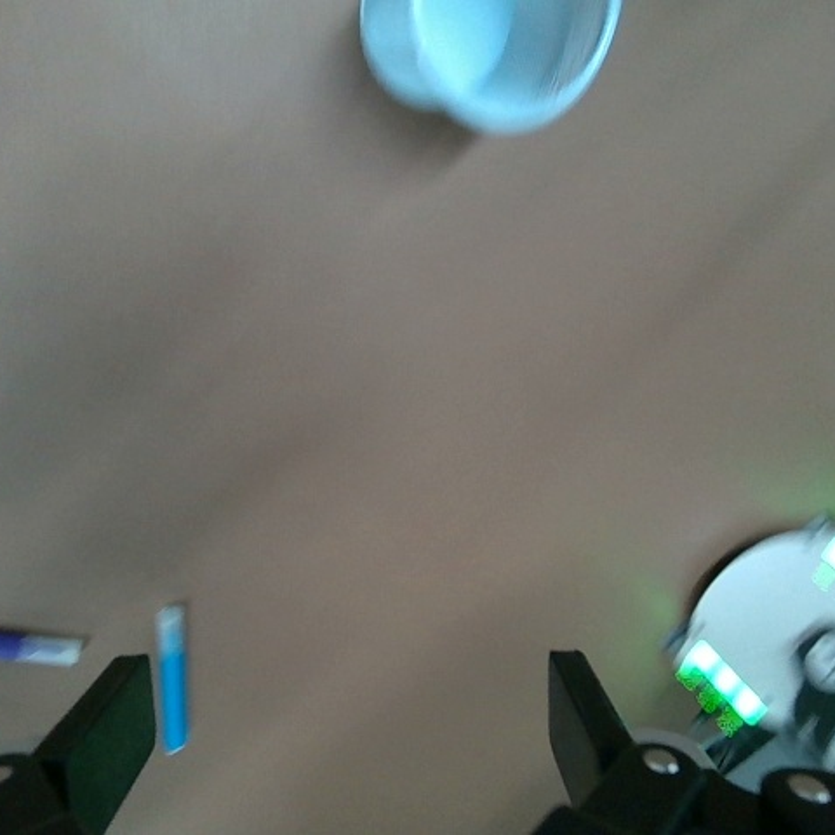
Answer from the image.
(1) Distance of the marker at <173, 616> from the gripper fingertips (inches)? Answer in JSON.
Solution: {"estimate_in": 13.3}
(2) depth of the blue cup at <501, 65>
Measure in inches. Answer in JSON.
Solution: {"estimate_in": 13.7}
(3) the move, not forward, that aims the claw at the blue cup at <501, 65> (inches)? Answer in JSON. Use signs: + is right and up.
Solution: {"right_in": 2.7, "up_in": 8.7}
